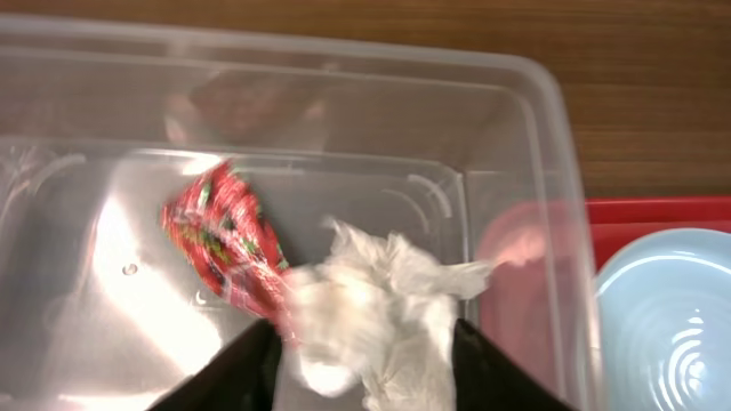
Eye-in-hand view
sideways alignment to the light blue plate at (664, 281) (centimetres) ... right by 19
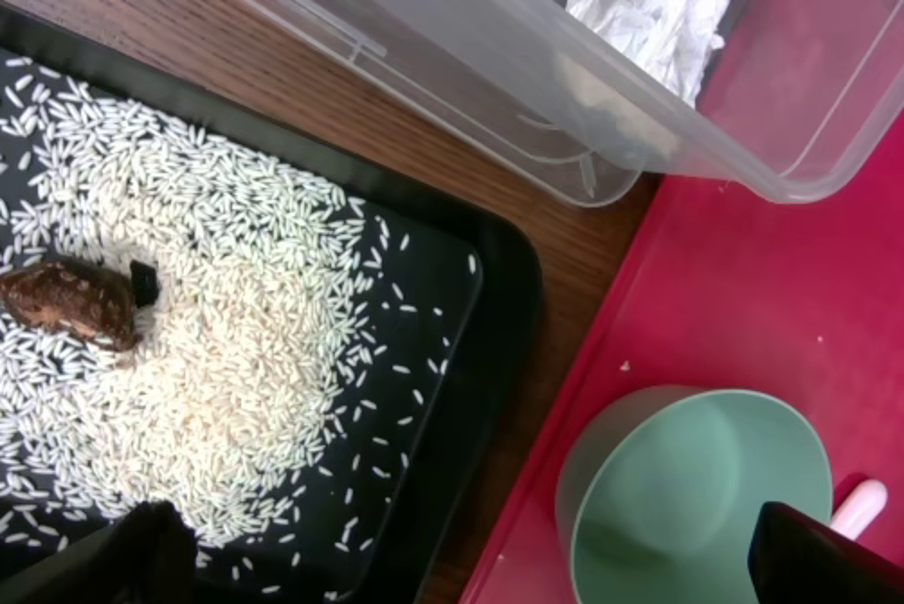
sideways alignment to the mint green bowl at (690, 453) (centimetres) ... right by 10
